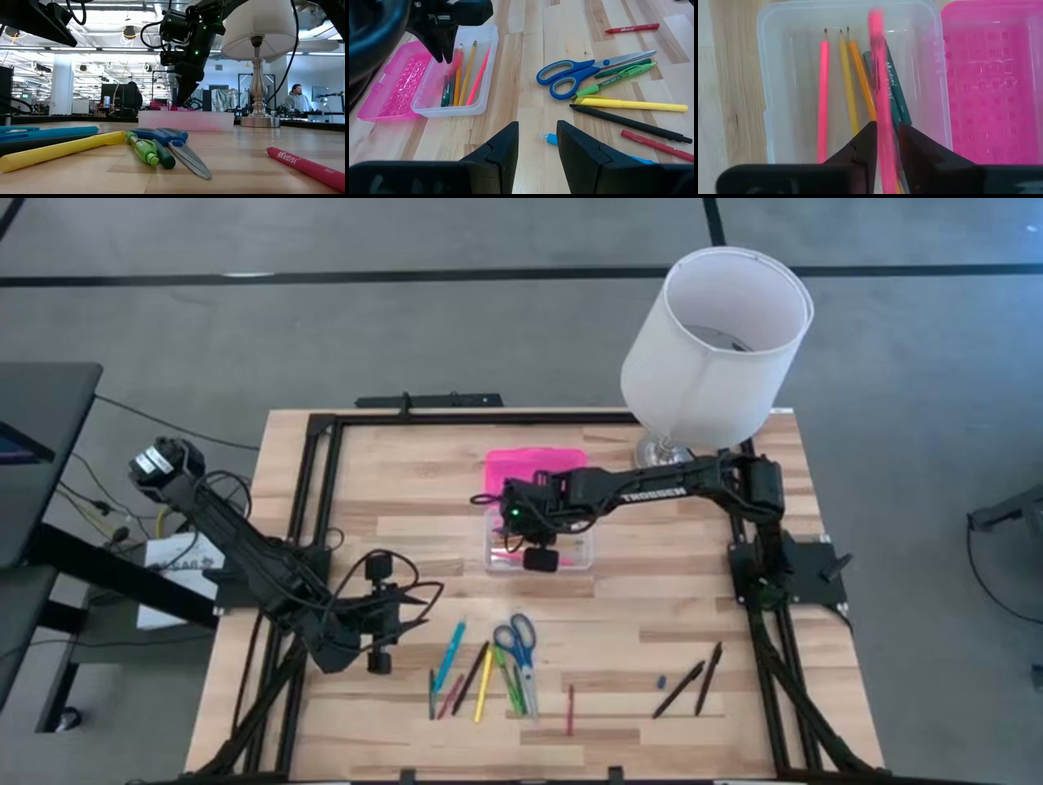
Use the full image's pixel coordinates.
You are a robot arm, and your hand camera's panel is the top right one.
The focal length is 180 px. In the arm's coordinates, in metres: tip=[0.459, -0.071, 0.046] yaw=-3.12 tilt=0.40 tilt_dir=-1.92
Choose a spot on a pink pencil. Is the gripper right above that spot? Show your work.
Pink pencil: pixel (823, 97)
Spot straight below the gripper: (875, 119)
Error right in the image ≈ -0.045 m
Error up in the image ≈ 0.019 m
Image right, in the arm's axes = (cos(yaw), sin(yaw)) = (cos(-3.12), sin(-3.12)) = (-1.000, -0.022)
Image up, in the arm's axes = (-sin(yaw), cos(yaw)) = (0.022, -1.000)
Move = error right × image right + error up × image up = -0.045 × (-1.000, -0.022) + 0.019 × (0.022, -1.000) = (0.045, -0.018) m
Goal = tip + move = (0.459, -0.071) + (0.045, -0.018) = (0.504, -0.089) m
Distance to move = √(0.045² + (-0.018)²) = 0.048 m
Lined up (within 0.02 m)? 0.048 ≥ 0.02, so no
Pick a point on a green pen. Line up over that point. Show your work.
Green pen: pixel (893, 85)
Spot straight below the gripper: (875, 119)
Error right in the image ≈ 0.016 m
Error up in the image ≈ 0.030 m
Image right, in the arm's axes = (cos(yaw), sin(yaw)) = (cos(-3.12), sin(-3.12)) = (-1.000, -0.022)
Image up, in the arm's axes = (-sin(yaw), cos(yaw)) = (0.022, -1.000)
Move = error right × image right + error up × image up = 0.016 × (-1.000, -0.022) + 0.030 × (0.022, -1.000) = (-0.015, -0.030) m
Goal = tip + move = (0.459, -0.071) + (-0.015, -0.030) = (0.444, -0.101) m
Distance to move = √((-0.015)² + (-0.030)²) = 0.034 m
Lined up before the move (within 0.02 m)? 0.034 ≥ 0.02, so no
